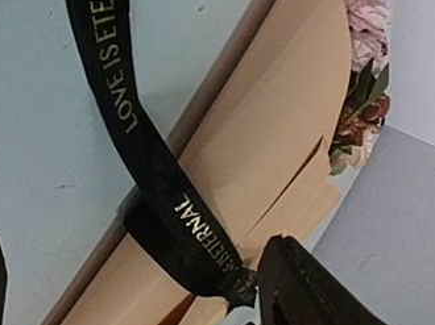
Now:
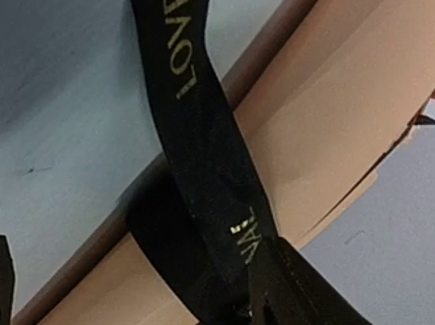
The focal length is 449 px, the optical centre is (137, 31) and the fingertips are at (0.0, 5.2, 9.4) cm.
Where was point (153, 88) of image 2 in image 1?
[111, 128]
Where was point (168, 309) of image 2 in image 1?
[162, 284]
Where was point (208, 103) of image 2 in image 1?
[146, 134]
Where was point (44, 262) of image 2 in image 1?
[70, 258]
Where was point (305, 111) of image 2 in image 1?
[228, 138]
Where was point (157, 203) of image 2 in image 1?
[140, 207]
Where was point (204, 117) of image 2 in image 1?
[145, 142]
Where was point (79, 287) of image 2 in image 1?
[96, 278]
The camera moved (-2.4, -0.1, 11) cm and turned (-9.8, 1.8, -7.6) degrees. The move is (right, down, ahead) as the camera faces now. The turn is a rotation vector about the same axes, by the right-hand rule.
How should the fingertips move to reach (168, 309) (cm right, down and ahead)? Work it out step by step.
In image 1: (162, 284)
Lens distortion: large, but it mostly cancels out here
Without the rotation = (162, 284) rotated by (9.8, -1.8, 7.6) degrees = (120, 191)
Parallax in y = 191 − 309 = -118 px
Pixels from centre = 191 − 31 = 160 px
Depth = (focal length × move down − pixels from centre × move ahead) ÷ parallax = (449 × (-0.1) − 160 × 11) ÷ (-118) = (-44.9 − 1760) ÷ (-118) = -1804.9 ÷ (-118) = 15.3 cm
Right of the camera ≈ 1.2 cm
Down from the camera ≈ 10.9 cm
Offset = (right, down, depth) − fingertips = (1.2, 10.9, 15.3) − (0.0, 5.2, 9.4) = (1.2, 5.7, 5.9) cm
Between the fingers? no
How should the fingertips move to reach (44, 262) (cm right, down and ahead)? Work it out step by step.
In image 1: (70, 258)
Lens distortion: large, but it mostly cancels out here
Without the rotation = (70, 258) rotated by (9.8, -1.8, 7.6) degrees = (38, 159)
Parallax in y = 159 − 262 = -103 px
Pixels from centre = 159 − 31 = 128 px
Depth = (focal length × move down − pixels from centre × move ahead) ÷ parallax = (449 × (-0.1) − 128 × 11) ÷ (-103) = (-44.9 − 1408) ÷ (-103) = -1452.9 ÷ (-103) = 14.1 cm
Right of the camera ≈ -3.3 cm
Down from the camera ≈ 8.1 cm
Offset = (right, down, depth) − fingertips = (-3.3, 8.1, 14.1) − (0.0, 5.2, 9.4) = (-3.3, 2.9, 4.7) cm
Between the fingers? no
